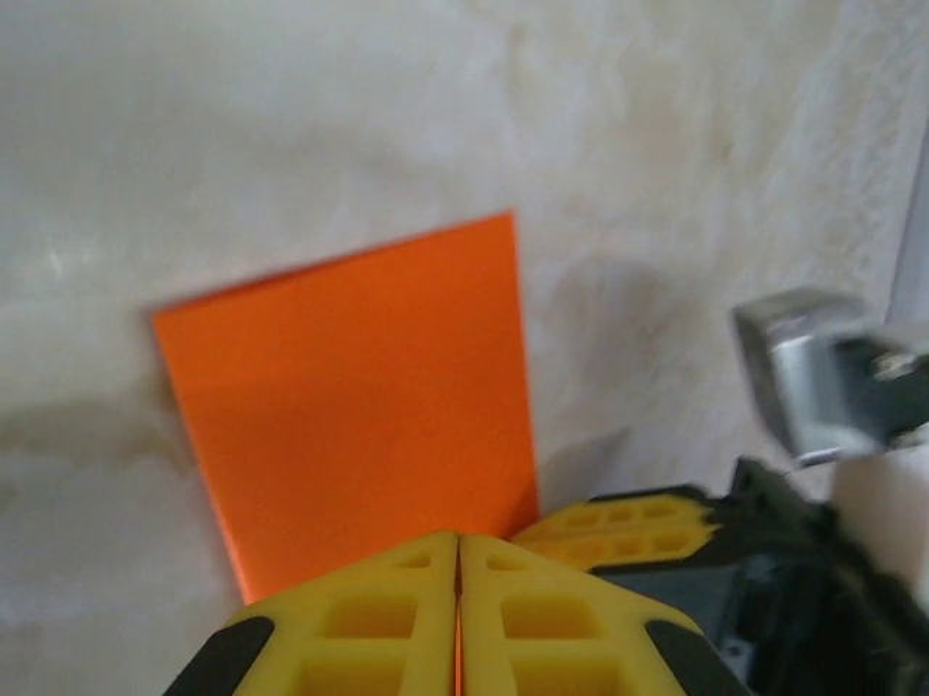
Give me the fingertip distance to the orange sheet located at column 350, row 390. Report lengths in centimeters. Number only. 5.3
